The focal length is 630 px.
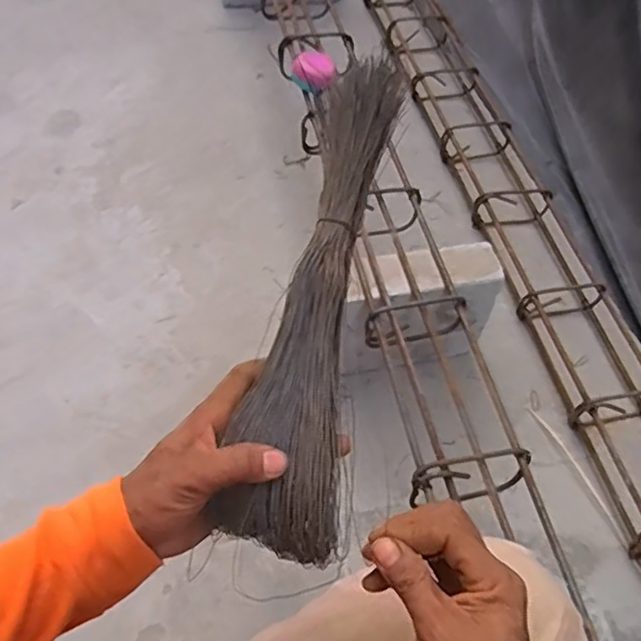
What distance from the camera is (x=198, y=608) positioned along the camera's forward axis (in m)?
0.801

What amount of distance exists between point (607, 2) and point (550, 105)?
0.254 m

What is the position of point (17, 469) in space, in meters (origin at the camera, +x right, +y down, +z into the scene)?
(-0.430, 0.211, 0.883)

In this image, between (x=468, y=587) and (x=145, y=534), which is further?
(x=145, y=534)

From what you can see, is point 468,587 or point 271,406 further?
point 271,406

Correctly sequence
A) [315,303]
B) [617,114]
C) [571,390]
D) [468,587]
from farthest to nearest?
[617,114] > [571,390] > [315,303] > [468,587]

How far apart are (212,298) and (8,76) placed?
0.796 metres

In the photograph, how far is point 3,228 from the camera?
115.9 cm

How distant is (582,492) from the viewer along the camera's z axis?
0.913m

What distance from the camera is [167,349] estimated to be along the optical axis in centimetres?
102.1

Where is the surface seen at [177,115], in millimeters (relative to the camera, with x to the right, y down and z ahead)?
(-307, -441, 1362)

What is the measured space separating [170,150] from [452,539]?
1.108 metres

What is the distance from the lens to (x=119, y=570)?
0.408 metres

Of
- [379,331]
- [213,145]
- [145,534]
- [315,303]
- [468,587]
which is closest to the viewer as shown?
[468,587]

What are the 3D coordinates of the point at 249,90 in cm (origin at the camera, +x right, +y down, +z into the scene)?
(-16.2, -52.2, 144.6)

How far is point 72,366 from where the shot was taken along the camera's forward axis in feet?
3.250

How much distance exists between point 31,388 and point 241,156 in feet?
2.063

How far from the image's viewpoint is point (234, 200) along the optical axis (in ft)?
4.009

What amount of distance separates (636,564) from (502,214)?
0.648 meters

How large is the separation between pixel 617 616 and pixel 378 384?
462 mm

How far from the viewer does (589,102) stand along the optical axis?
155.5 centimetres

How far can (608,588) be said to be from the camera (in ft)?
2.771
